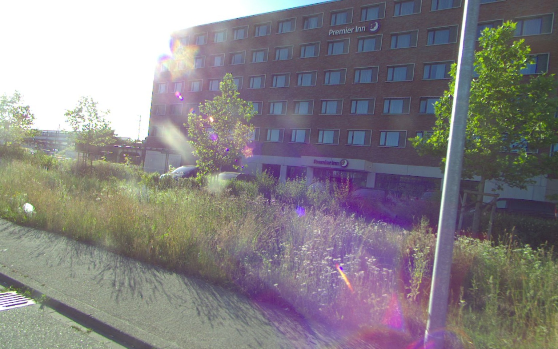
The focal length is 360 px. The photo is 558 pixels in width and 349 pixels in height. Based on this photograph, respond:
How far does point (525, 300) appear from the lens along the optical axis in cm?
545

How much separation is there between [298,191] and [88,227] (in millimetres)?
8233

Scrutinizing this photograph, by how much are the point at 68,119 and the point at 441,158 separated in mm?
19614

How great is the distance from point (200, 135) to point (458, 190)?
466 inches

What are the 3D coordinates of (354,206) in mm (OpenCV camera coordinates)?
(2674, 1112, 12964)

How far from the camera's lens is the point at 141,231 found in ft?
22.8

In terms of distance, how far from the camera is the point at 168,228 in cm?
680

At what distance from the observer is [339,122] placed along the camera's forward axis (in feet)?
123

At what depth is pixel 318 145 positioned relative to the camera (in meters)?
38.3

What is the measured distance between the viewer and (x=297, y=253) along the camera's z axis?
579cm

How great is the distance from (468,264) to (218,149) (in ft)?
37.8

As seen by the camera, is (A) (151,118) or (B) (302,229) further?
(A) (151,118)

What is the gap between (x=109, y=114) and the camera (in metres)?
21.5

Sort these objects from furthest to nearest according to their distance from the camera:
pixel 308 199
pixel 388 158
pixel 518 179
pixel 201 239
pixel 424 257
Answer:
pixel 388 158 → pixel 308 199 → pixel 518 179 → pixel 201 239 → pixel 424 257

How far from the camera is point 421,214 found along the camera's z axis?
11.4 m

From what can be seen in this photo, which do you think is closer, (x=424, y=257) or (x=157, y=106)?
(x=424, y=257)

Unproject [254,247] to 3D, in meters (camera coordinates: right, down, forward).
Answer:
(-0.42, 1.18, 5.99)

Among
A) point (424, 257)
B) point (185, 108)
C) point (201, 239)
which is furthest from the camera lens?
point (185, 108)

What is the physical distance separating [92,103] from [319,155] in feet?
77.0

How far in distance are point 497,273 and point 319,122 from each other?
3376 cm

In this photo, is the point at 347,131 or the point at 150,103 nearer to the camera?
the point at 347,131

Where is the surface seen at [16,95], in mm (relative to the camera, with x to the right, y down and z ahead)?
(-19464, -5618, 25667)

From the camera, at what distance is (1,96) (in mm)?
24630
